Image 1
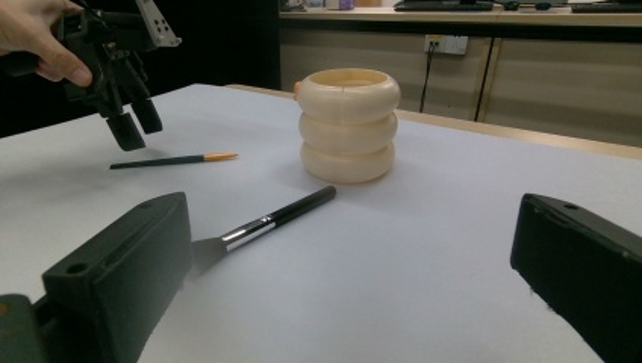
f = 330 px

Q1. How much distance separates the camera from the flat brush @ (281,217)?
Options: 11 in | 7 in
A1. 11 in

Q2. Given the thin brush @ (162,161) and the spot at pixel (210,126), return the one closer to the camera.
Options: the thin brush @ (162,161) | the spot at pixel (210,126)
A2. the thin brush @ (162,161)

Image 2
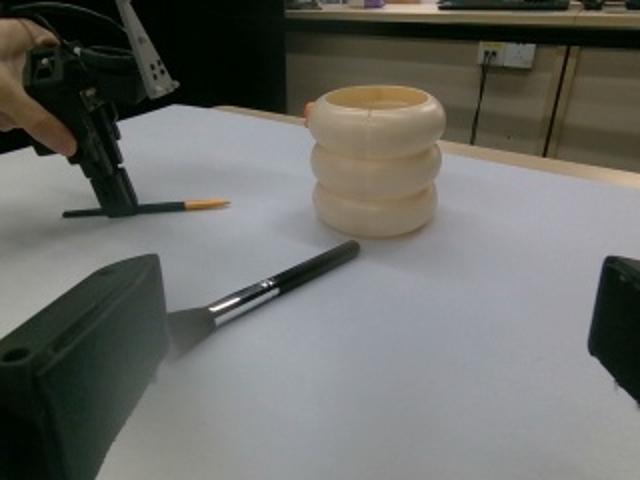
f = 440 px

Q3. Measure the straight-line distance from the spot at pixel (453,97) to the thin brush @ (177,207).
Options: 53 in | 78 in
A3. 53 in

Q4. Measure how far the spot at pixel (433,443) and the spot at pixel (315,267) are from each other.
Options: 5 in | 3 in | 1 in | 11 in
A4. 5 in

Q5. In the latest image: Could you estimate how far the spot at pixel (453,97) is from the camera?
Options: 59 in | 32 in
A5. 59 in

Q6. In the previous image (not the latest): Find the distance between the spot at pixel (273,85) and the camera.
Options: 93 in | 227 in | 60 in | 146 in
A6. 60 in

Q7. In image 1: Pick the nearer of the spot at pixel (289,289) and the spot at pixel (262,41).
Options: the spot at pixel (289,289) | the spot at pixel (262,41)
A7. the spot at pixel (289,289)

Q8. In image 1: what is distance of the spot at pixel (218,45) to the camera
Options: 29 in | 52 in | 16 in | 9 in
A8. 52 in

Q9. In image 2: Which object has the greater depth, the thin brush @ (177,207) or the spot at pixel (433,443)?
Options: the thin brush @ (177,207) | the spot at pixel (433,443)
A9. the thin brush @ (177,207)

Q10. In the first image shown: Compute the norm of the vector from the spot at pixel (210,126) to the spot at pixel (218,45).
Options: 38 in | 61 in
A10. 38 in

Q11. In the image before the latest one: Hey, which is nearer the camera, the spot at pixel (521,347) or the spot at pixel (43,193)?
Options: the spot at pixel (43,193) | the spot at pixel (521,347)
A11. the spot at pixel (521,347)

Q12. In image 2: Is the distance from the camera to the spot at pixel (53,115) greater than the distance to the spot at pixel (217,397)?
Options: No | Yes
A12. Yes

